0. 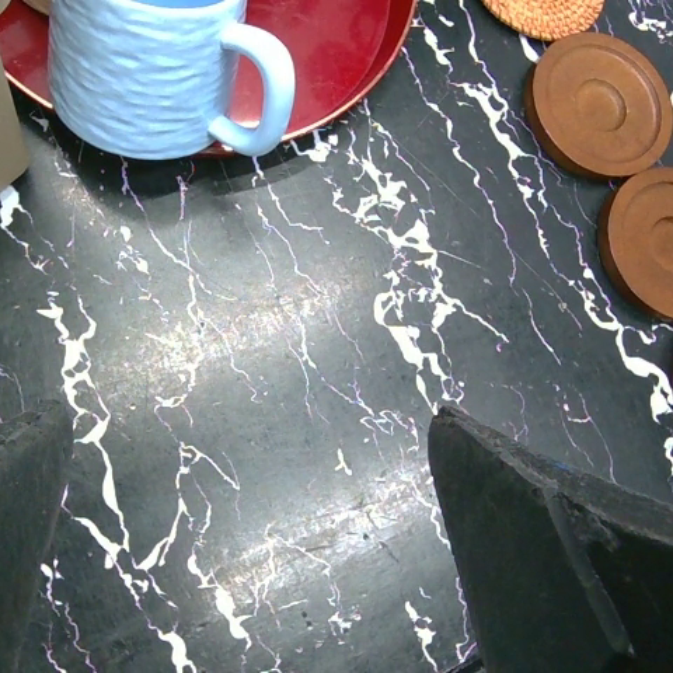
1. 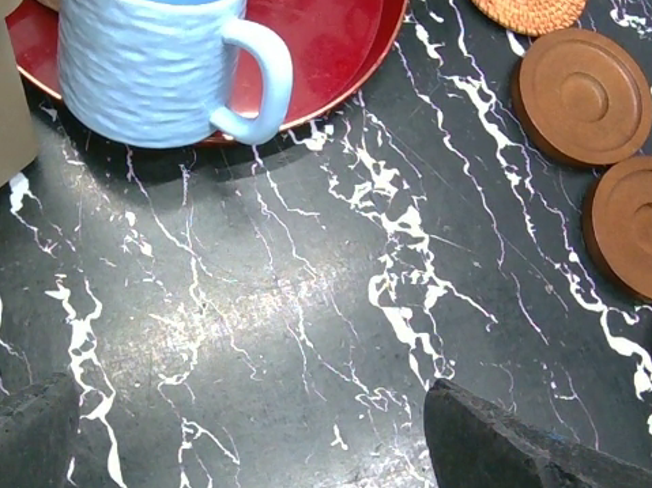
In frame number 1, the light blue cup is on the left.
